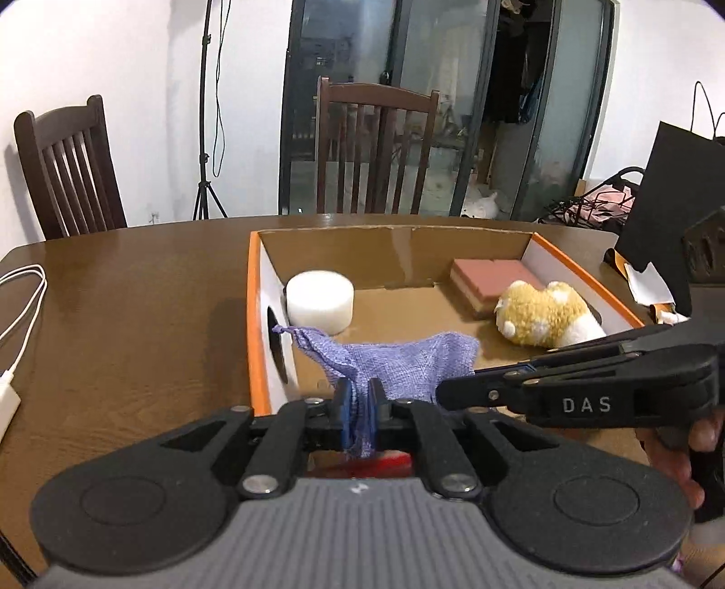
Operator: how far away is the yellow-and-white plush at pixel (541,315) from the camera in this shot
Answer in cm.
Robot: The yellow-and-white plush at pixel (541,315) lies at roughly 27.6 cm from the camera.
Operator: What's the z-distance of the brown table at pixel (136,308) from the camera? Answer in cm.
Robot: In camera coordinates, the brown table at pixel (136,308) has a depth of 28.6 cm.
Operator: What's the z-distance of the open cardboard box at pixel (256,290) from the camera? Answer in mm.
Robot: From the lens, the open cardboard box at pixel (256,290) is about 214 mm away.
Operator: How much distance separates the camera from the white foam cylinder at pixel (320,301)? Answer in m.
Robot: Measured from the camera, the white foam cylinder at pixel (320,301) is 0.279 m away.
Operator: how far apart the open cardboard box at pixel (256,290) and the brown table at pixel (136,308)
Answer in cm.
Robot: From the open cardboard box at pixel (256,290) to the brown table at pixel (136,308) it is 17.3 cm.
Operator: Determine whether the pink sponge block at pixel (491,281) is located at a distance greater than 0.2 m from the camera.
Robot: yes
